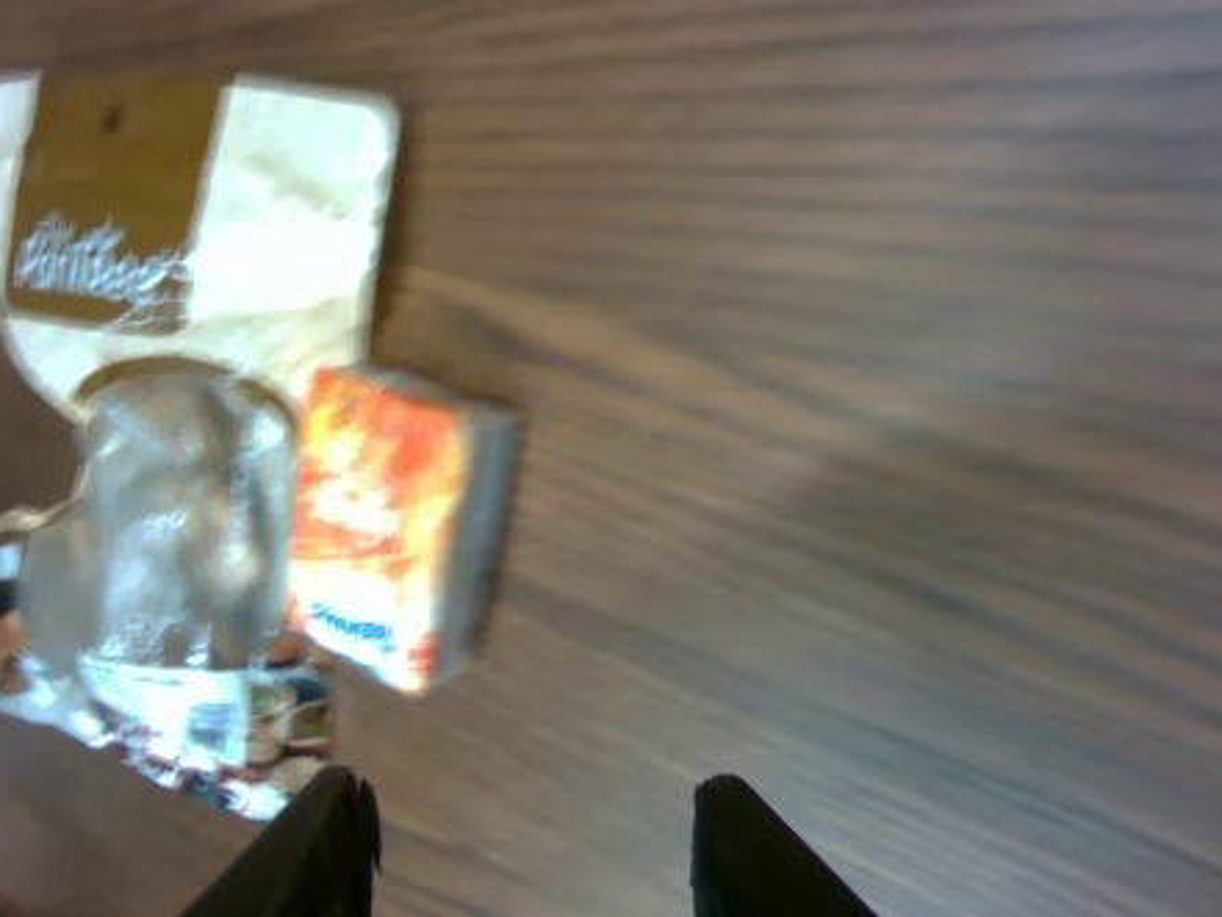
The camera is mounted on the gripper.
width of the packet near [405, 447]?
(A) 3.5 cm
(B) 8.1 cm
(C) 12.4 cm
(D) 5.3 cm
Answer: (D)
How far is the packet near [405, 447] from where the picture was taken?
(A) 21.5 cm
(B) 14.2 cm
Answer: (A)
